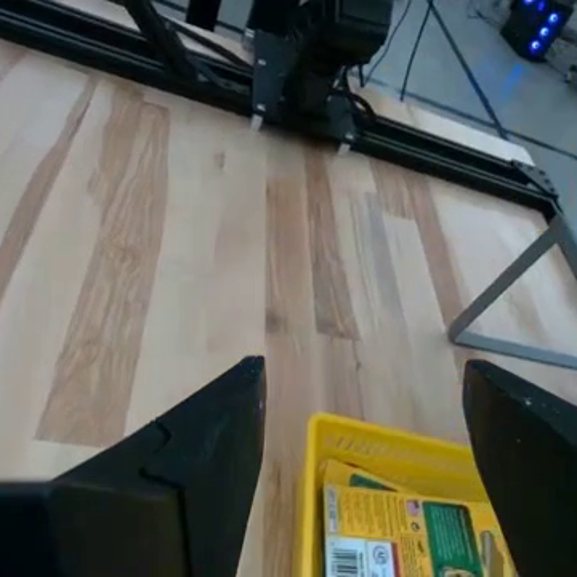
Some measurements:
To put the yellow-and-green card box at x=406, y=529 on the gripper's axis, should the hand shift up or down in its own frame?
Down.
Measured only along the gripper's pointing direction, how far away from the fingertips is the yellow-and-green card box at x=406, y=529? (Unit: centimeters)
Approx. 13.5 centimeters.
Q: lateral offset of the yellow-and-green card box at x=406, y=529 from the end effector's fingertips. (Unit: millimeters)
Right: 40 millimeters.
